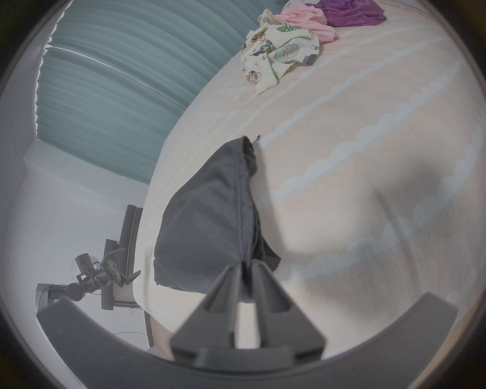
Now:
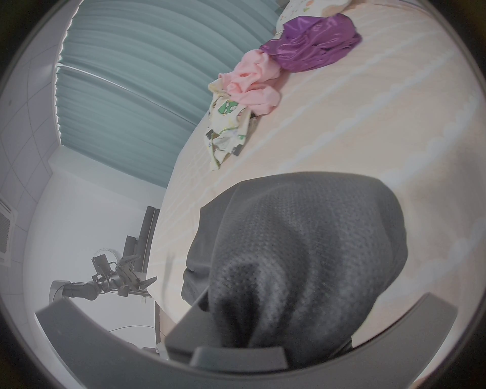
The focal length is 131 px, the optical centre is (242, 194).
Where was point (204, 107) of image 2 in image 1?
[195, 90]
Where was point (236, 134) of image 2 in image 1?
[310, 44]
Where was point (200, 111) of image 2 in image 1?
[191, 94]
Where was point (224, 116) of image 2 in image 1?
[286, 32]
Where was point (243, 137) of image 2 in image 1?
[317, 48]
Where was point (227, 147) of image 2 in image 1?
[296, 57]
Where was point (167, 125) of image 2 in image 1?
[154, 110]
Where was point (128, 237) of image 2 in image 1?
[108, 240]
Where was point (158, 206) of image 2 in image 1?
[140, 203]
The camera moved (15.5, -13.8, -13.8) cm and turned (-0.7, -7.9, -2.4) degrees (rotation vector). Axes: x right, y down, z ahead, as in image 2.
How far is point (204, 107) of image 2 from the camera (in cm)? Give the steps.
Same point in image 1: (195, 90)
Lens distortion: too large to triangulate
Depth by eye ~ 135.2 cm
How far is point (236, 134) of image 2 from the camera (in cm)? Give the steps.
Same point in image 1: (310, 44)
Lens distortion: too large to triangulate
Depth by eye ~ 24.6 cm
